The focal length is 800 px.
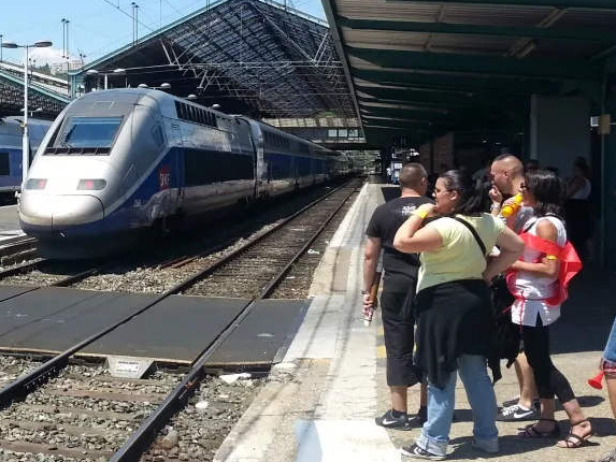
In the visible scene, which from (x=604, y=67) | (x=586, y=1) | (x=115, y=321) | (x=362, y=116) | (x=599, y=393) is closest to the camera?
(x=599, y=393)

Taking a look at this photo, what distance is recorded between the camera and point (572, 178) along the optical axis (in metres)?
10.5

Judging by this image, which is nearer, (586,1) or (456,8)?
(586,1)

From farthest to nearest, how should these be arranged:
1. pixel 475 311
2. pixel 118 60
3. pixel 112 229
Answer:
pixel 118 60 > pixel 112 229 > pixel 475 311

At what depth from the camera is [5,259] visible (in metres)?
14.2

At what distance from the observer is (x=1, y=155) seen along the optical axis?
31824mm

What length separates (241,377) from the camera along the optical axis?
708 cm

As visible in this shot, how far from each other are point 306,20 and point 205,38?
7887 mm

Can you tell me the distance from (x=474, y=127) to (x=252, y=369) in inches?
618

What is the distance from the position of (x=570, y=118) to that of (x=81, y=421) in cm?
922

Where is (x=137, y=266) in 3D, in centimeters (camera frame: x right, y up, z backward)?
(-298, -63, -1388)

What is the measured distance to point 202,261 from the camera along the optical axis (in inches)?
588

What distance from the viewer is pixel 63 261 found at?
14187mm

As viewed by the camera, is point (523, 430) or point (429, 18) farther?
point (429, 18)

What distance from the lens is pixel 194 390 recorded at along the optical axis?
21.8 feet

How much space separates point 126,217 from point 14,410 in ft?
23.8

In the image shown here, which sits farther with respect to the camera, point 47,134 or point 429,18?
point 47,134

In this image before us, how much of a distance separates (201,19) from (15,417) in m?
35.8

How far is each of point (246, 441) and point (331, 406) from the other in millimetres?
880

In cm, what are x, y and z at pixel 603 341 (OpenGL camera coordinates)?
(272, -101, -728)

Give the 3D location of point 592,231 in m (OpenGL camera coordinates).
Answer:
(3.88, -0.01, -10.78)

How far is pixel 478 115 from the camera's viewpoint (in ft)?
62.5

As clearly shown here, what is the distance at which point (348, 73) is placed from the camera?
48.1 ft
